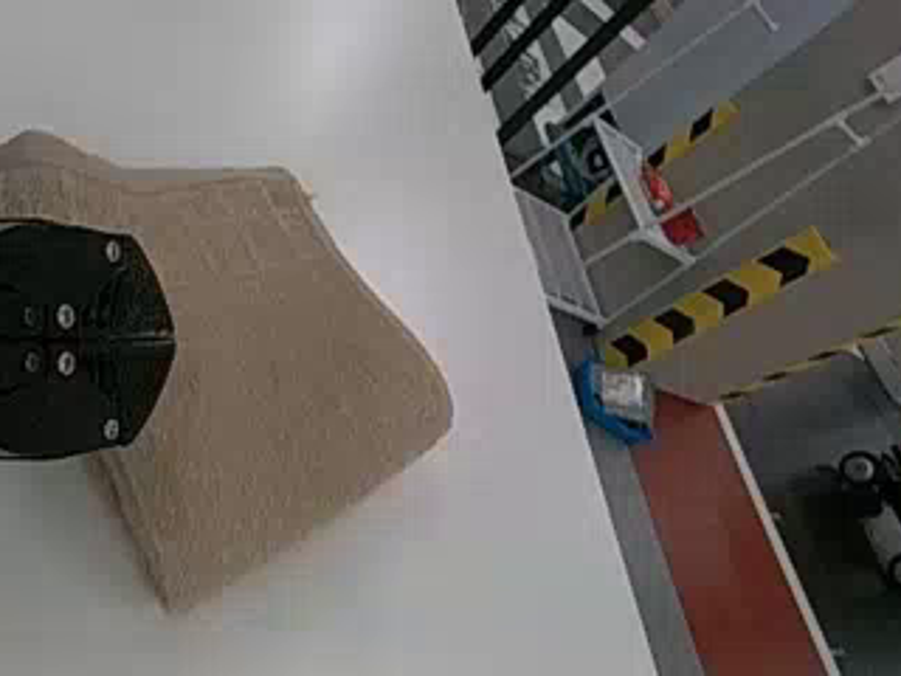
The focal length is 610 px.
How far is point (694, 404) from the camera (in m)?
2.682
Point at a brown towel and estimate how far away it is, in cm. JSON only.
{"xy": [237, 477], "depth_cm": 27.5}
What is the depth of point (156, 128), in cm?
38.0
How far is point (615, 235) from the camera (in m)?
2.407
